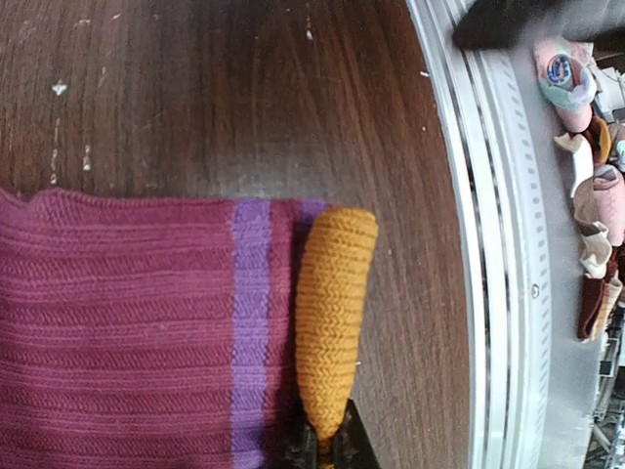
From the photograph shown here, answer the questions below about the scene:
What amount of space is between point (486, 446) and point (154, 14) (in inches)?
10.66

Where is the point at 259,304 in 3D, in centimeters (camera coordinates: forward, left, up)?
(8.4, 1.6, -1.6)

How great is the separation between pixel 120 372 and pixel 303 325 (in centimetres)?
4.7

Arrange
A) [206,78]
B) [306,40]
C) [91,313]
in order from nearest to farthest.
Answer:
1. [91,313]
2. [206,78]
3. [306,40]

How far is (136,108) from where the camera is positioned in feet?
0.24

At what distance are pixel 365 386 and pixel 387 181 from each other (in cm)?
7.7

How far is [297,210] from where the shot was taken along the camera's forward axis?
0.09 meters

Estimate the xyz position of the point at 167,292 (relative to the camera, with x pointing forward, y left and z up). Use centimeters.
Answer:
(7.1, 3.6, -1.1)

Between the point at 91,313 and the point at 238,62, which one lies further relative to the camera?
the point at 238,62

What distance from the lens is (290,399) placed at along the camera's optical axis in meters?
0.09

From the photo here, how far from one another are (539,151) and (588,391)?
43.6 cm

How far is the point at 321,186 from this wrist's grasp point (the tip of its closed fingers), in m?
0.07

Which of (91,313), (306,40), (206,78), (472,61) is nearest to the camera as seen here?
(91,313)

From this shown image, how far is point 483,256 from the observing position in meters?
0.16

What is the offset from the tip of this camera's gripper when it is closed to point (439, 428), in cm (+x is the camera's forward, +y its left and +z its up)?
(4.4, -5.7, -3.7)

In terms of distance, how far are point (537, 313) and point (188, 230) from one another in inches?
9.37

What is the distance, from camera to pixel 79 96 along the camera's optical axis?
0.208 ft

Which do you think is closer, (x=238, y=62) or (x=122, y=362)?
(x=122, y=362)

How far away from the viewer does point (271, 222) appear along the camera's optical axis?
88 millimetres

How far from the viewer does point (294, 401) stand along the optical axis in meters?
0.09

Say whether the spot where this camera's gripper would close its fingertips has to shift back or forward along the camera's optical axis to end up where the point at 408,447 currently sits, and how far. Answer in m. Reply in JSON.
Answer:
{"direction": "forward", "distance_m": 0.031}

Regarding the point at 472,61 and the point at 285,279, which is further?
the point at 472,61

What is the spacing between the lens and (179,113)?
0.08 metres

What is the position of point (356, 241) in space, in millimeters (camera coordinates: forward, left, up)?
(84, -9, 1)

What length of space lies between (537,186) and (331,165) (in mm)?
199

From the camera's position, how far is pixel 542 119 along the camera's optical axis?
0.812 feet

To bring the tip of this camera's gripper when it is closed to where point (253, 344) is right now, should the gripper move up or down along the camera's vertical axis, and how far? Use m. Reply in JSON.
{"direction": "up", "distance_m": 0.027}
